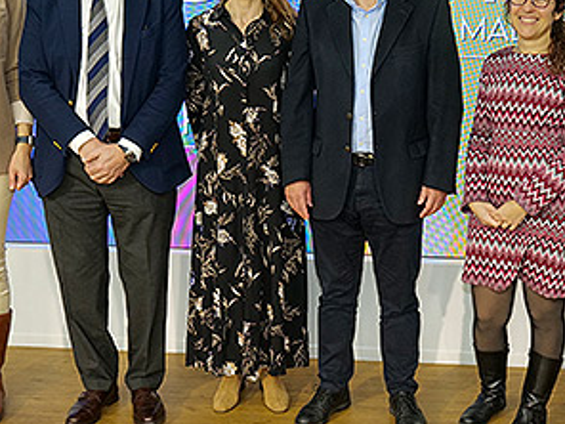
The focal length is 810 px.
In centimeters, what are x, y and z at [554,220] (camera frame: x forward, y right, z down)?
(273, 94, 3)

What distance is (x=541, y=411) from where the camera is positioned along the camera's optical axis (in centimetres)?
293

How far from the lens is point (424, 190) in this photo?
2816 millimetres

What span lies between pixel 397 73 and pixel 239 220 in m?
0.82

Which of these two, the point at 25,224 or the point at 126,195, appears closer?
the point at 126,195

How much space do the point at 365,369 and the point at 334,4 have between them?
1.70m

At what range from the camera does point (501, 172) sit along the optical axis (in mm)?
2765

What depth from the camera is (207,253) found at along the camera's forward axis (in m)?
3.13

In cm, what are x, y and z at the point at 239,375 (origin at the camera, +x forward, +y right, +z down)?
(326, -16, 63)

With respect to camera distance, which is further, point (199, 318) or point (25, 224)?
point (25, 224)

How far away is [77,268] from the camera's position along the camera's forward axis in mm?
3112

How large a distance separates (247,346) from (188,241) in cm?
97

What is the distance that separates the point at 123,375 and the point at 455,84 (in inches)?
76.5

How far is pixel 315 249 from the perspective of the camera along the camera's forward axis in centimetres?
305

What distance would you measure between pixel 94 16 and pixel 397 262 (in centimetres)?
138

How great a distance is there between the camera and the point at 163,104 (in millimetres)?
2920

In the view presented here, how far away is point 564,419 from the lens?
312 cm

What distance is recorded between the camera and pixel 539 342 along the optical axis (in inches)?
115

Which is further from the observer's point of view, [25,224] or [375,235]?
[25,224]

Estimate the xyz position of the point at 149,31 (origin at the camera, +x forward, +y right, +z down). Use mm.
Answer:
(2921, -466, -641)

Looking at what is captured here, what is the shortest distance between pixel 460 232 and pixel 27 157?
1901 mm
